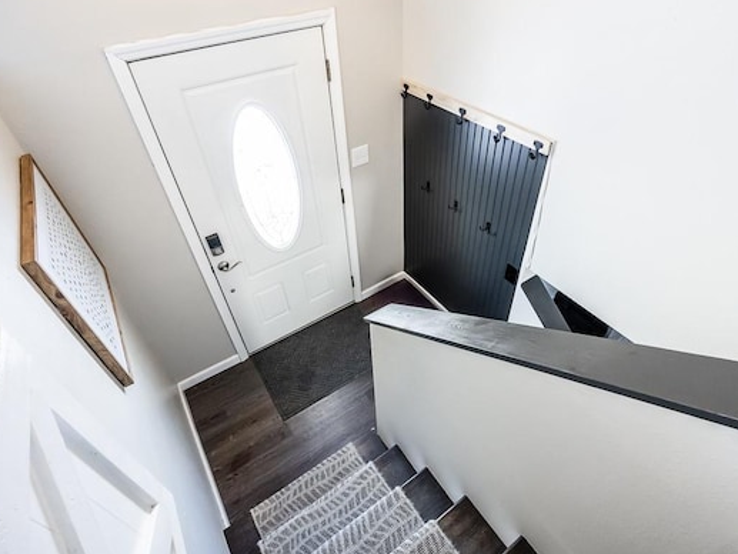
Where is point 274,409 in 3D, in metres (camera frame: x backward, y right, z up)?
(-2.67, -0.61, -0.85)

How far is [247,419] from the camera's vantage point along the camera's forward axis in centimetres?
264

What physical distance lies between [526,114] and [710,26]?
2.40 feet

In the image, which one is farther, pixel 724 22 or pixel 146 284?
pixel 146 284

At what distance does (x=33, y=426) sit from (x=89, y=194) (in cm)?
164

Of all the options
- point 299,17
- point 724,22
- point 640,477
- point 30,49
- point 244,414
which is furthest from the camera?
point 244,414

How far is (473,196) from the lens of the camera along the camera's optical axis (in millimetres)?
2366

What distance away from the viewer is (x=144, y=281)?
2222 millimetres

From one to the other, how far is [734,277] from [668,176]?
0.40 metres

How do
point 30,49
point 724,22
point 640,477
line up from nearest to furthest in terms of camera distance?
point 640,477 < point 724,22 < point 30,49

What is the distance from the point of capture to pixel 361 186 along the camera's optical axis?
2.73 meters

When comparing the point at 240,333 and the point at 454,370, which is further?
the point at 240,333

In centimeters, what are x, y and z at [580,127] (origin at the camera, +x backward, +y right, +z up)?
(-165, 86, 61)

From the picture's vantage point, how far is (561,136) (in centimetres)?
174

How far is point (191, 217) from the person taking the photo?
2182 mm

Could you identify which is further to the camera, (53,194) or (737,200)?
(53,194)

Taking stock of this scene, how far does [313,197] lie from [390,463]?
1.58 m

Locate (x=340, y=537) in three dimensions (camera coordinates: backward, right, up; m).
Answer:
(-1.72, -0.12, -1.07)

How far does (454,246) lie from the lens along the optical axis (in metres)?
2.72

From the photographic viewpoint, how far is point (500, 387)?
1078 millimetres

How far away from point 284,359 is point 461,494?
1.65m

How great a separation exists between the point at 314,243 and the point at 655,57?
2012 mm

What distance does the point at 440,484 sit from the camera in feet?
6.00
